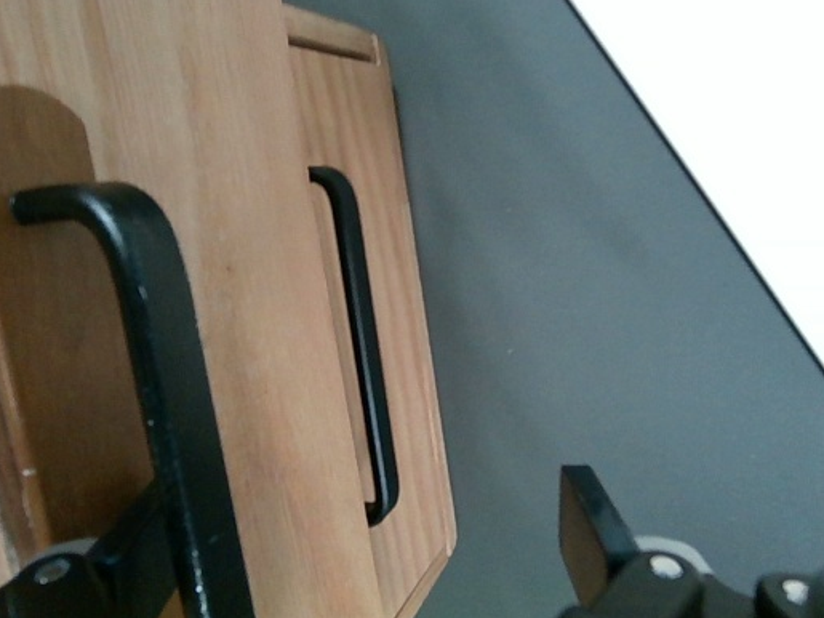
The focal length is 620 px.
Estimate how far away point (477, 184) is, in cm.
37.7
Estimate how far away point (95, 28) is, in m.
0.165
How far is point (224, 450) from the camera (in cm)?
17.6
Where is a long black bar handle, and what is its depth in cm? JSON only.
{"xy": [124, 218], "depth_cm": 11.8}
